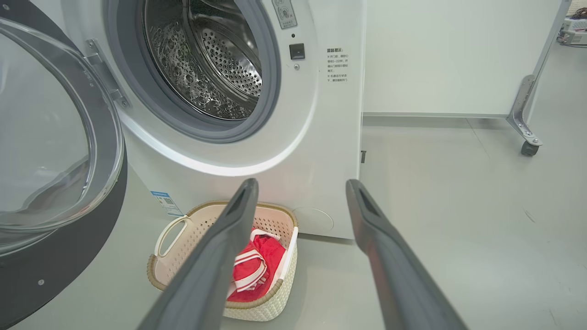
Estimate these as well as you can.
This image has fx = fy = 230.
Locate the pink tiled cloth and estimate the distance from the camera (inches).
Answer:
This image doesn't seem to have a pink tiled cloth in it.
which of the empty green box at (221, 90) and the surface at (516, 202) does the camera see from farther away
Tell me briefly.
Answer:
There isn't an empty green box in this view.
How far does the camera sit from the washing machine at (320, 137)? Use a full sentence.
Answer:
The scene depth at the washing machine at (320, 137) is 14.8 in.
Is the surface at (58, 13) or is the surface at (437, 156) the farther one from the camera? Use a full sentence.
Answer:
Measured from the camera, the farther of the surface at (58, 13) and the surface at (437, 156) is the surface at (437, 156).
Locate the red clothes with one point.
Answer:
(257, 266)
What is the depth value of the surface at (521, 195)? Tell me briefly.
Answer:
The depth of the surface at (521, 195) is 23.2 in.
